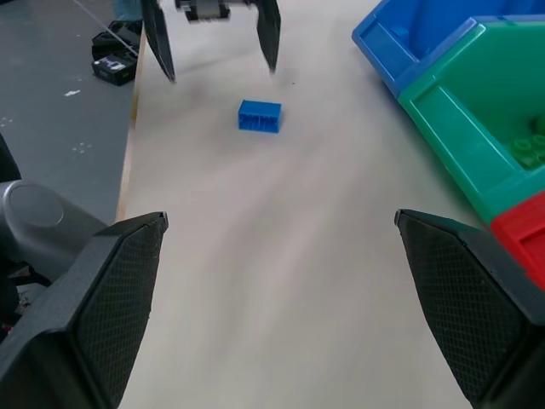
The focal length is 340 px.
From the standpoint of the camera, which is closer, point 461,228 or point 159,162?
point 461,228

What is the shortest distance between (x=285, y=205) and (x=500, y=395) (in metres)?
0.17

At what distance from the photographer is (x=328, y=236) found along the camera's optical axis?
20.1 centimetres

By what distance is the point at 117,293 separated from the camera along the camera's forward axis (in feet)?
0.22

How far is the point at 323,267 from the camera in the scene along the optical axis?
0.19 meters

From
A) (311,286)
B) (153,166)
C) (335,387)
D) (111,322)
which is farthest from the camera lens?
(153,166)

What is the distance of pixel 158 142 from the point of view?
26.5cm

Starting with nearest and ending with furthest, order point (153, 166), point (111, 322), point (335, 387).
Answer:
point (111, 322)
point (335, 387)
point (153, 166)

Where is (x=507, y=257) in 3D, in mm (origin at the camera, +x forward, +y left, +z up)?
(68, -49, -11)

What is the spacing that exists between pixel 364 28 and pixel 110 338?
0.33 meters

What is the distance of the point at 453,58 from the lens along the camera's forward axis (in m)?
0.22

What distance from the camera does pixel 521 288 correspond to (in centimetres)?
6.1

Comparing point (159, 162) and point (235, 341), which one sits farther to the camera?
point (159, 162)

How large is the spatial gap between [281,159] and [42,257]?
260 millimetres

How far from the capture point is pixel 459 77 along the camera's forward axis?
0.751ft

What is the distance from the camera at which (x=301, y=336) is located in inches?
6.27

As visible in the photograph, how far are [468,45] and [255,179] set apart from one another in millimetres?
164

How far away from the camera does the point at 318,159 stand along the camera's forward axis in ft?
0.82

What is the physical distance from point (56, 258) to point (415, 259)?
363 millimetres

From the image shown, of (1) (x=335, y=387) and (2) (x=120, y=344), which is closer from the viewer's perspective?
(2) (x=120, y=344)

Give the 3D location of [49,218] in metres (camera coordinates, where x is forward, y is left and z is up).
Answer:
(0.342, 0.223, -0.015)

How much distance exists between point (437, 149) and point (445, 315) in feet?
0.54

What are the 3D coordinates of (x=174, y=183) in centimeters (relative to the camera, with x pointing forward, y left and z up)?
(23.5, 6.5, 1.4)
